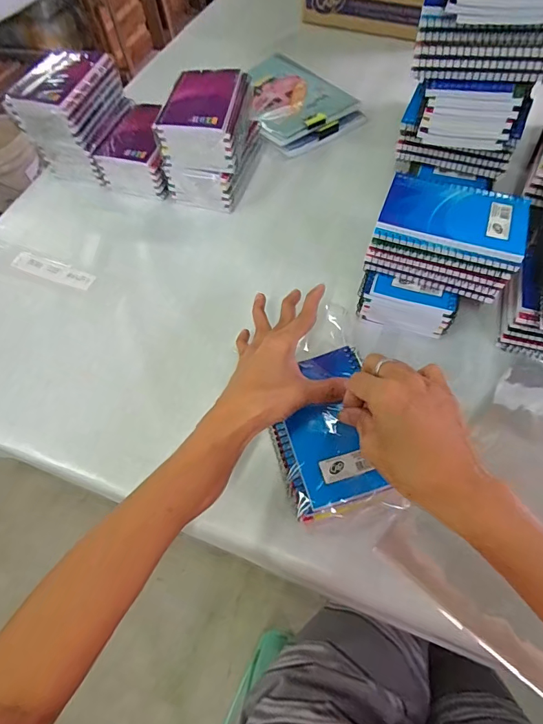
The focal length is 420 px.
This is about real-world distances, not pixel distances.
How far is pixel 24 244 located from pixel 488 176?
61.1 centimetres

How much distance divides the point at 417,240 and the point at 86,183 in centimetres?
50.3

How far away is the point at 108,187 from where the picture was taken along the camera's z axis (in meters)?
0.63

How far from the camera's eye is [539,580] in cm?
22.7

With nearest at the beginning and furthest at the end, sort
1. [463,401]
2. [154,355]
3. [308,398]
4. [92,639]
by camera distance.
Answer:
[92,639] → [308,398] → [463,401] → [154,355]

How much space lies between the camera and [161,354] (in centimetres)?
47.2

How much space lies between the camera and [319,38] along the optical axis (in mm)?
893

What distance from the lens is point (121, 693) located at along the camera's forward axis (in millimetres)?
985

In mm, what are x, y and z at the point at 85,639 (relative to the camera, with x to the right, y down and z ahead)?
(-119, 177, 269)

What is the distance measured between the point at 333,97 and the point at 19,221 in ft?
1.70

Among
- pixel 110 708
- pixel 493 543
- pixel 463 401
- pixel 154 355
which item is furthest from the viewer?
pixel 110 708

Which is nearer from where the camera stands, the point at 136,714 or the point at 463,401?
the point at 463,401

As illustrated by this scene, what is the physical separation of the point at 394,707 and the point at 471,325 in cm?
39.7

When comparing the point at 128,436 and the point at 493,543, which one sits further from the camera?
the point at 128,436

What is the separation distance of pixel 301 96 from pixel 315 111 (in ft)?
0.17

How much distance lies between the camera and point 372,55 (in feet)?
2.82

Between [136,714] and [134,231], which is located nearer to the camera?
[134,231]

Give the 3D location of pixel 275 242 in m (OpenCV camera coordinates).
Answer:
(0.005, -0.156, 0.547)

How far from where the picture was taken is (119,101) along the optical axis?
63.0 centimetres

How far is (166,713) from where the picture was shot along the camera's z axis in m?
0.97

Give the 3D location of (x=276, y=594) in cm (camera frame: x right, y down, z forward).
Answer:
(1.2, 58.9, 106.9)

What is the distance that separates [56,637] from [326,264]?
0.45 metres

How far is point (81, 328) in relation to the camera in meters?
0.50
